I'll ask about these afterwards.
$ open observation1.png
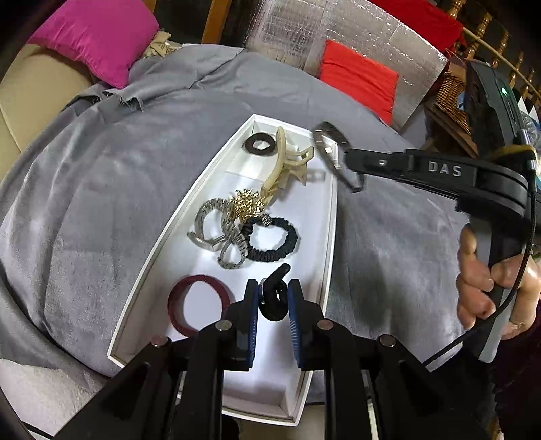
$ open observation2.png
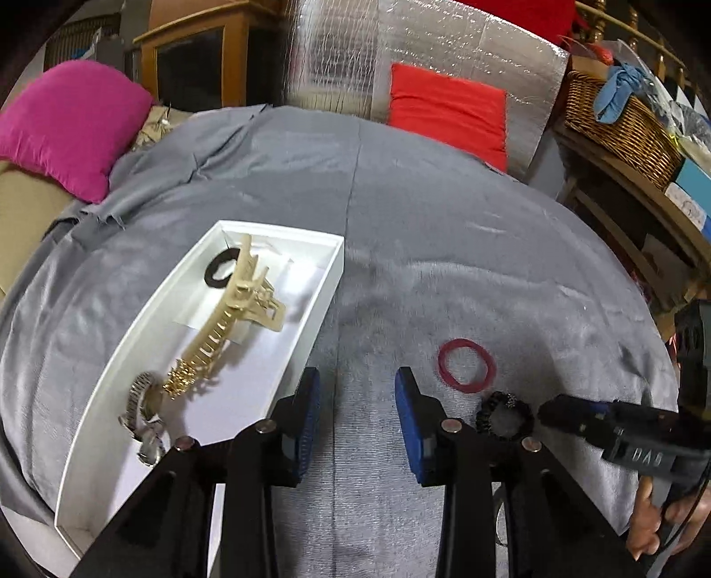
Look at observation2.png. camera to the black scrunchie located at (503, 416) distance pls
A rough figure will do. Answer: 189 mm
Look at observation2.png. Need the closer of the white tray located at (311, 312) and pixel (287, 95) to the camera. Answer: the white tray located at (311, 312)
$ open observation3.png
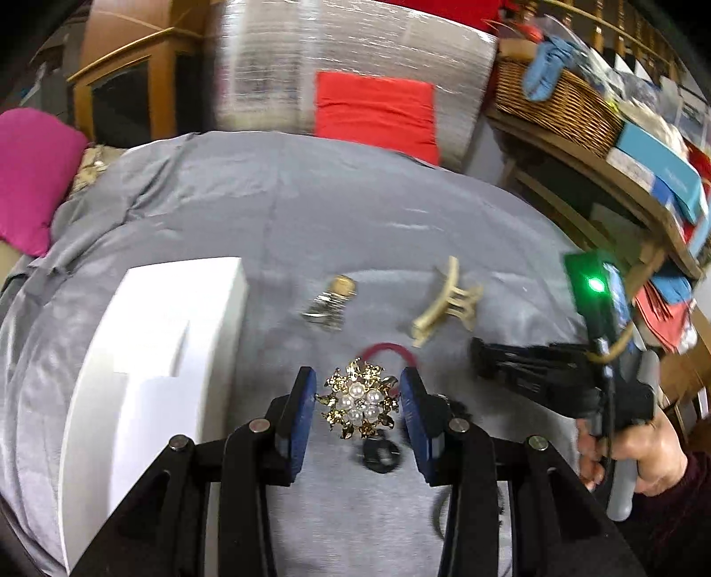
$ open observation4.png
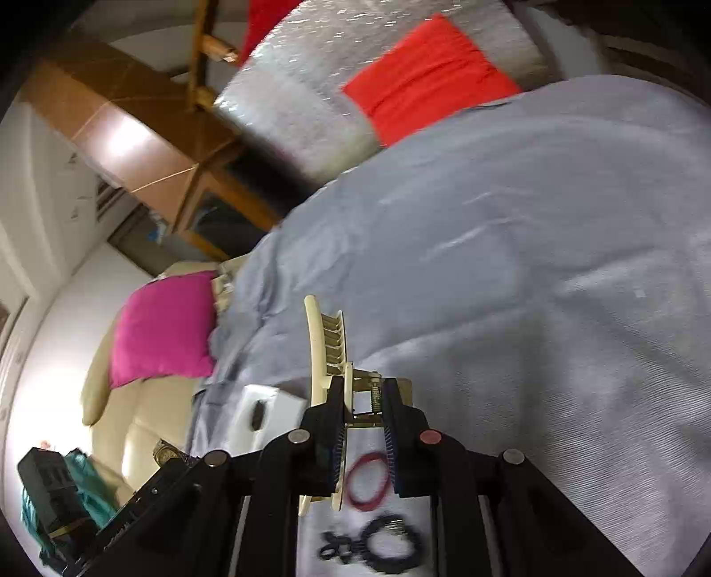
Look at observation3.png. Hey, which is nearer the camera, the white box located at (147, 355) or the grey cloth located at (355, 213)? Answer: the white box
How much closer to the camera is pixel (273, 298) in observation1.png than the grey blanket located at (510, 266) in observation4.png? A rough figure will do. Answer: 94 mm
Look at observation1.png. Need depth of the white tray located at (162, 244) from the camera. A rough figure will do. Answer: 148 mm
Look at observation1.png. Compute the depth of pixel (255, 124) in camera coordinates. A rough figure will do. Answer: 281 mm
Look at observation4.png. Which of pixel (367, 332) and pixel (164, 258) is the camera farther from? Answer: pixel (164, 258)
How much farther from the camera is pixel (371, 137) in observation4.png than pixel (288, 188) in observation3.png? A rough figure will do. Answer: 310 mm
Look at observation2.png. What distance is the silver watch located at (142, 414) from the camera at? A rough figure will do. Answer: 136 mm
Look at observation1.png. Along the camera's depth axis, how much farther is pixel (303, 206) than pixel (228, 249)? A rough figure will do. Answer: 56 mm
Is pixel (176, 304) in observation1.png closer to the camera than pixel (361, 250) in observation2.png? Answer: yes
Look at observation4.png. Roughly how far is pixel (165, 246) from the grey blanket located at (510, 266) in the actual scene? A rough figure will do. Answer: 5224 mm
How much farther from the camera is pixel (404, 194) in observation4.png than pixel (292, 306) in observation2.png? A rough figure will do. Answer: 233 mm
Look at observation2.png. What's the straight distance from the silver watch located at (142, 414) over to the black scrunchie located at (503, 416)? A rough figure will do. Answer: 278 mm
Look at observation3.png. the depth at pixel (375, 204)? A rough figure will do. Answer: 460 mm
